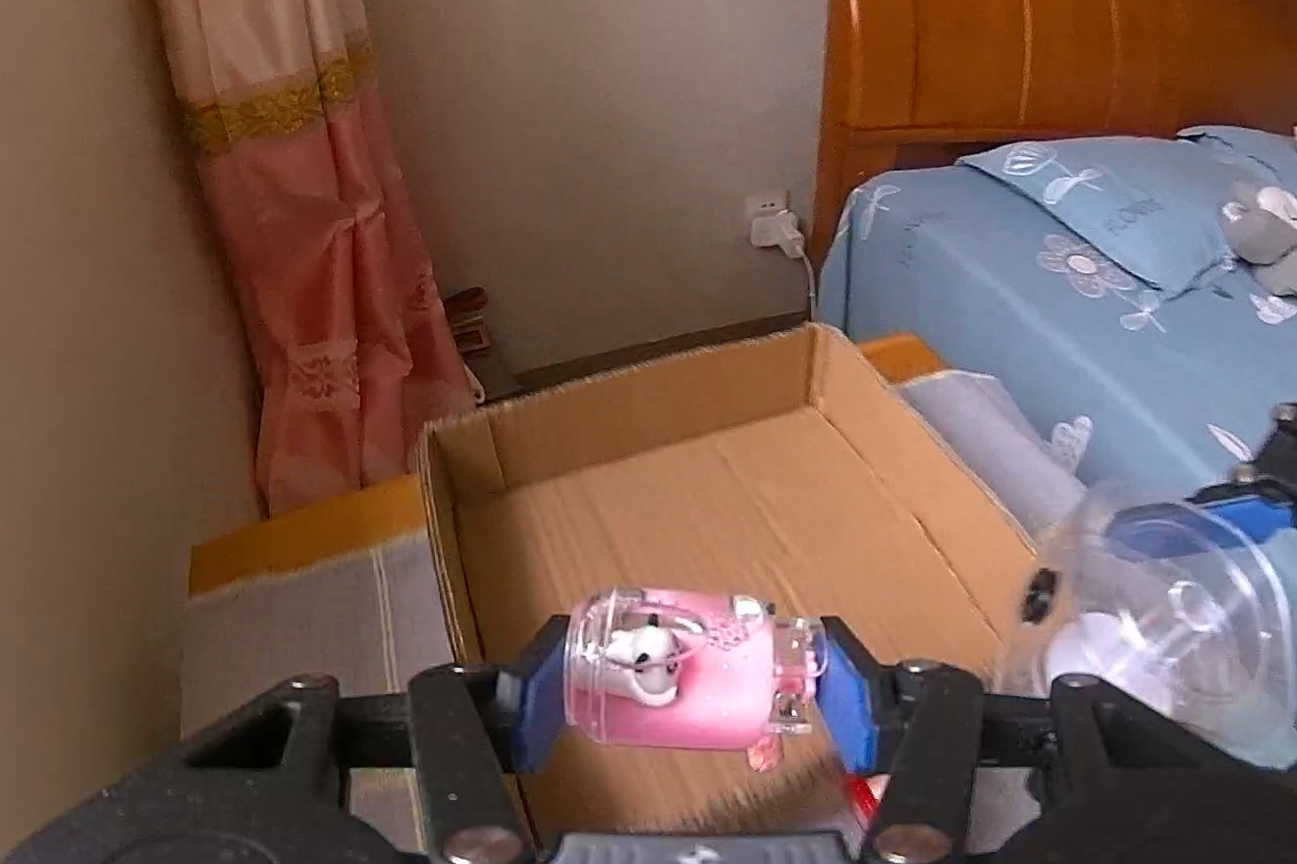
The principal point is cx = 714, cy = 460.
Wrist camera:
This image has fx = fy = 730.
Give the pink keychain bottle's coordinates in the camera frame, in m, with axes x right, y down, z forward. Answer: [-0.007, 0.037, 0.128]
